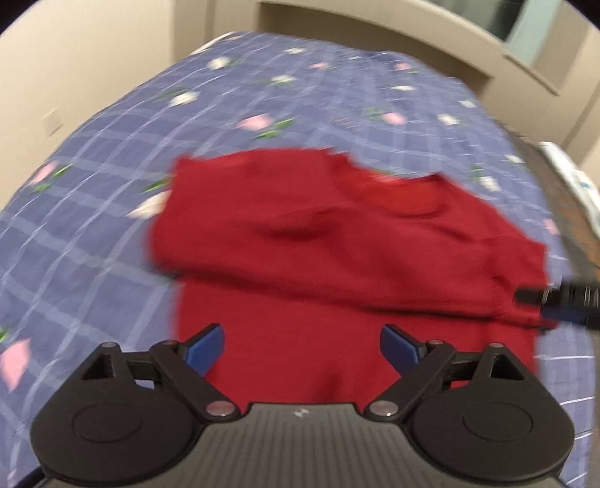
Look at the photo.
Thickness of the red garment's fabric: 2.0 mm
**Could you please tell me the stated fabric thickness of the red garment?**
The stated fabric thickness of the red garment is 2.0 mm.

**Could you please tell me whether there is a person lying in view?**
No, there isn't.

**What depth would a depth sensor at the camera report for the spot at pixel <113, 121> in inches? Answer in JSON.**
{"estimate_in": 12.3}

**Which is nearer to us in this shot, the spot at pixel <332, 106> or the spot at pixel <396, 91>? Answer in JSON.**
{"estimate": "spot at pixel <332, 106>"}

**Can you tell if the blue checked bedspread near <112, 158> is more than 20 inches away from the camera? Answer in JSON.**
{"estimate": false}

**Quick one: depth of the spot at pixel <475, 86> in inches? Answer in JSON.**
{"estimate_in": 47.7}

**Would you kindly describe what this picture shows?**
A partly folded red garment lies on a blue, flower-patterned cover, with a dark gripper in the foreground and pale walls behind.

